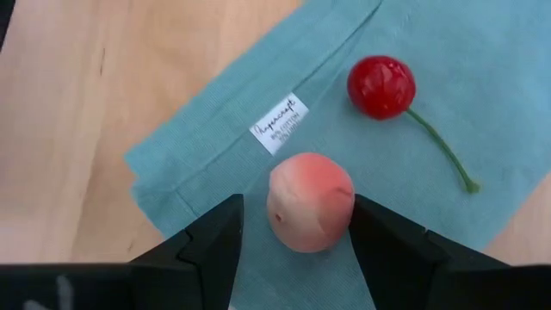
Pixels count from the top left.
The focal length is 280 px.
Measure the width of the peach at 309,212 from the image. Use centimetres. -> 3 centimetres
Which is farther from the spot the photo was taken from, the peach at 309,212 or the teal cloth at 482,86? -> The teal cloth
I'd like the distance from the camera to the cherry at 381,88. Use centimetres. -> 10 centimetres
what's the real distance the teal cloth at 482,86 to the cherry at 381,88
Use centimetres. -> 5 centimetres
